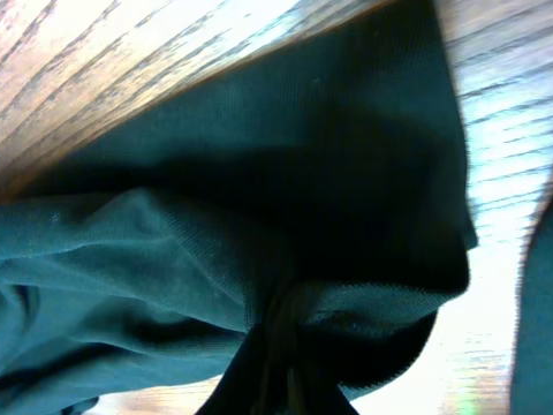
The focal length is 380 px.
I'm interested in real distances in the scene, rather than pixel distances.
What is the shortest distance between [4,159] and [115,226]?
7.1cm

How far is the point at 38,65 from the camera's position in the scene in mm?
127

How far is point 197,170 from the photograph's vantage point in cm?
13.8

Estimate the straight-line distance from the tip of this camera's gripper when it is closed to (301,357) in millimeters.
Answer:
25

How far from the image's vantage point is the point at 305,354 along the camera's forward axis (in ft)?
0.239

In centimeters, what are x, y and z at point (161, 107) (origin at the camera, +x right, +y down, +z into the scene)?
(-3.9, -3.4, 12.6)

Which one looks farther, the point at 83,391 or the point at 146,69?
the point at 83,391

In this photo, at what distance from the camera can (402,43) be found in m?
0.094

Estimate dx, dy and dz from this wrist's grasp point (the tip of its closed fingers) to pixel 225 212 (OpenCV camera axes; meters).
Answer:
(-0.018, -0.033, 0.040)

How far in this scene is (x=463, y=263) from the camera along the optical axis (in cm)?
13.2

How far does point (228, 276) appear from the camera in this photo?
0.127 metres

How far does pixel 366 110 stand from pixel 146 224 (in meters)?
0.088

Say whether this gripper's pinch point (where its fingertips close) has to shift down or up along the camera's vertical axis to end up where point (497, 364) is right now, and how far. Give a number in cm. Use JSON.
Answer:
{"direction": "down", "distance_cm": 4.7}

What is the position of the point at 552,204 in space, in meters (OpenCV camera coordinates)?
(0.088, -0.001, 0.118)

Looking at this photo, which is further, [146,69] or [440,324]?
[440,324]

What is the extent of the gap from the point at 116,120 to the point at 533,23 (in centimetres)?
12.9

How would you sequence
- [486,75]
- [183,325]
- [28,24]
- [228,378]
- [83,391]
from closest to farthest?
[228,378]
[486,75]
[28,24]
[183,325]
[83,391]

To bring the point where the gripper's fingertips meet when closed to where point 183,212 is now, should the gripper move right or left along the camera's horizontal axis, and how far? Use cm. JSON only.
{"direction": "left", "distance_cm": 3.3}

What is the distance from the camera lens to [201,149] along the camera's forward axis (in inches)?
5.17

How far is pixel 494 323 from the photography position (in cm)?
16.8

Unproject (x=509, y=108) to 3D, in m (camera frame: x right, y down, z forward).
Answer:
(0.064, -0.027, 0.101)

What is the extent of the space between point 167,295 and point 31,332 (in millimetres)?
156

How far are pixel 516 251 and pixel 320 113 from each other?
0.296 ft

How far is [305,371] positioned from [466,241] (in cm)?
9.5

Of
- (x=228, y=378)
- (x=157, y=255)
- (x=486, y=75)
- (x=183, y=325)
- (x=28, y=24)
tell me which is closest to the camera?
(x=228, y=378)

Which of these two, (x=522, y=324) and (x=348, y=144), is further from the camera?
(x=522, y=324)

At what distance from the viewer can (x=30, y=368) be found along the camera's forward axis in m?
0.294
